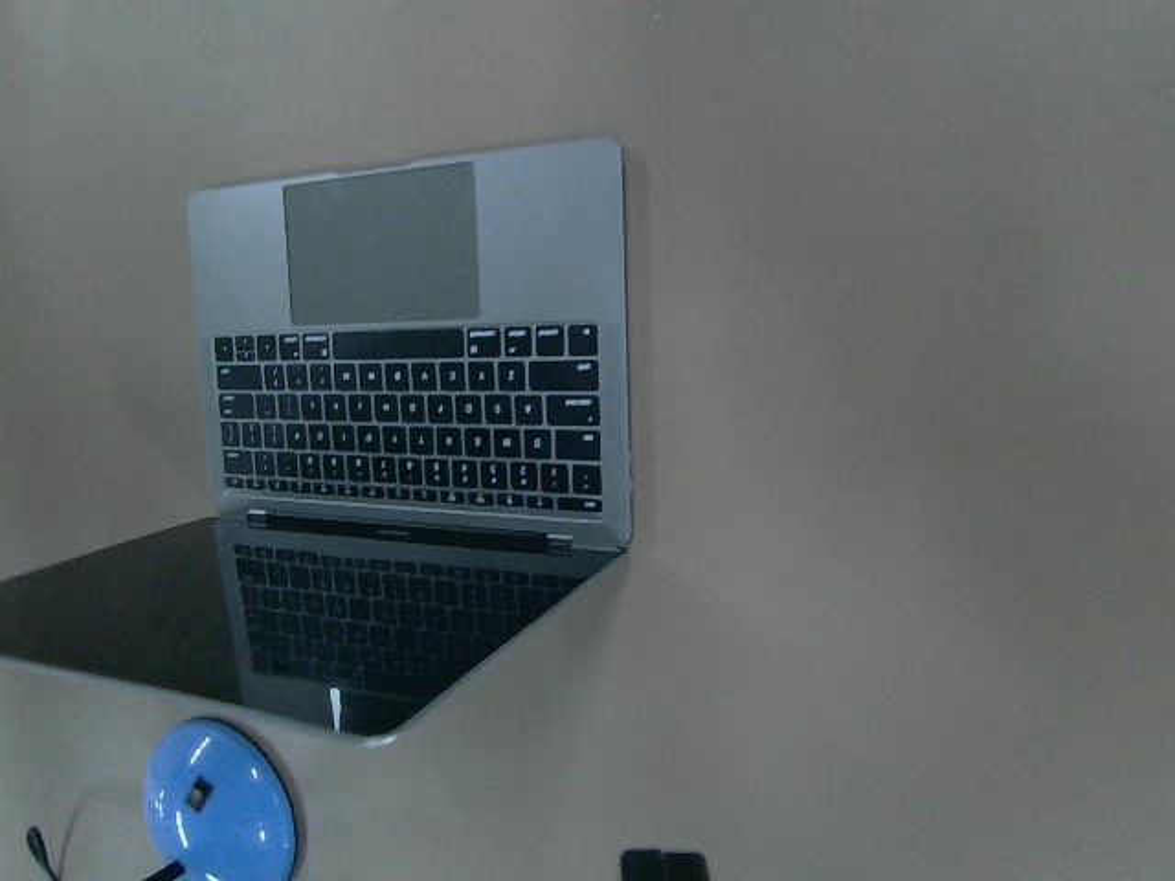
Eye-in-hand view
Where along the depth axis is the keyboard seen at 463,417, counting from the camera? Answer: 0.477 metres
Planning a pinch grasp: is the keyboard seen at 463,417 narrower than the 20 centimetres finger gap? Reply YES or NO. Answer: YES
